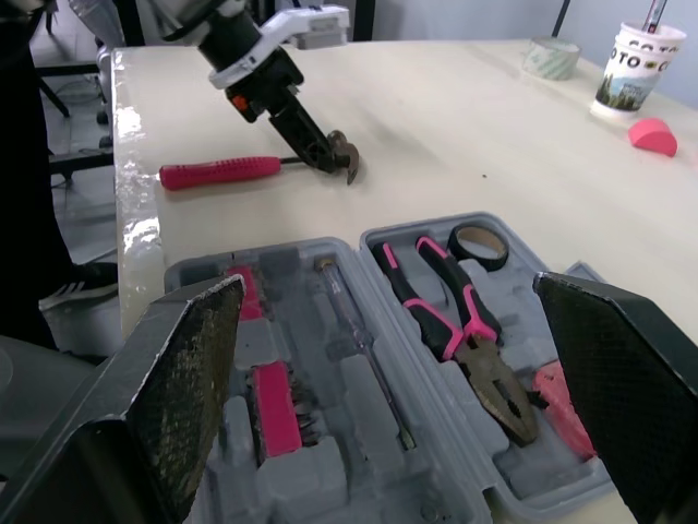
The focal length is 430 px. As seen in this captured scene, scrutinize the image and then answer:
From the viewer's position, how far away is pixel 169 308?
0.072 metres

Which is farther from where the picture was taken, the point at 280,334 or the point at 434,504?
the point at 280,334

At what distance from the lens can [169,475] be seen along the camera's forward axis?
2.50 inches

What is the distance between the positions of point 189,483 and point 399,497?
0.489 ft

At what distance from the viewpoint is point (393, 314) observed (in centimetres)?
25.7

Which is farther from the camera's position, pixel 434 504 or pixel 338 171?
pixel 338 171

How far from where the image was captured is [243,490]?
0.616 feet

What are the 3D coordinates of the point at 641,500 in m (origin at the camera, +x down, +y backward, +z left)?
(0.038, -0.066, -0.047)

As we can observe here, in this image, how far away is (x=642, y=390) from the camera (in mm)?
65

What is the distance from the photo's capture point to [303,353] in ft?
0.803

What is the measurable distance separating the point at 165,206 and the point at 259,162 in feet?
0.293

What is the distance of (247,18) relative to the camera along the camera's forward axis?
31.6 centimetres

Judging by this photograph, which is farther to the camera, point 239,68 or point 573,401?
point 239,68

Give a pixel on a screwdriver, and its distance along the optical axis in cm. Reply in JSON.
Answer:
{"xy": [360, 328], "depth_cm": 25.7}

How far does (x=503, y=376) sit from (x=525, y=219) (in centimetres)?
19.8

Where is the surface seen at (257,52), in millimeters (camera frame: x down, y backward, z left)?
(-156, -323, 68)

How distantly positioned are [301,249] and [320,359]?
8.2cm

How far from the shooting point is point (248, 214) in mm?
353
